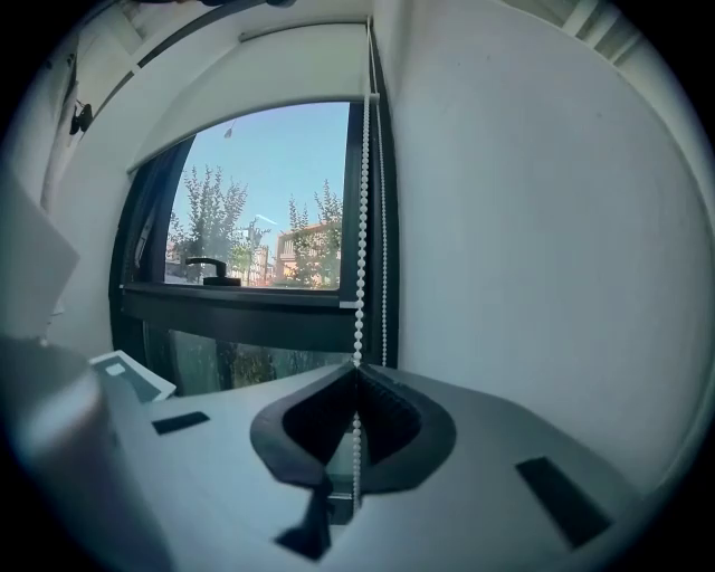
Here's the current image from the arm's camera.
**Question:** Pick the nearer of the spot at (x=236, y=218) and the spot at (x=351, y=274).
**Answer:** spot at (x=351, y=274)

**Question:** Pick the nearer of the spot at (x=203, y=311) and the spot at (x=410, y=356).
**Answer:** spot at (x=410, y=356)

**Question:** How far from the camera would you say the spot at (x=413, y=196) is (millimetres)? Roughly is fine. Just the number.
**Answer:** 169

**Question:** How much is the distance from the spot at (x=413, y=196) to the spot at (x=279, y=323) (millimetres)? Roughly is fine. Just the number.
**Answer:** 263

**Question:** Distance of the spot at (x=279, y=323) from camera < 400 millimeters?
**Answer:** Yes.

**Question:** If I'm looking through this camera, how far away is the spot at (x=272, y=253) (millimetres)? Roughly is fine. Just the number.
**Answer:** 362

**Question:** Distance, the spot at (x=410, y=356) to the spot at (x=236, y=218) (millimetres)? Roughly is fine. Just the number.
**Answer:** 486

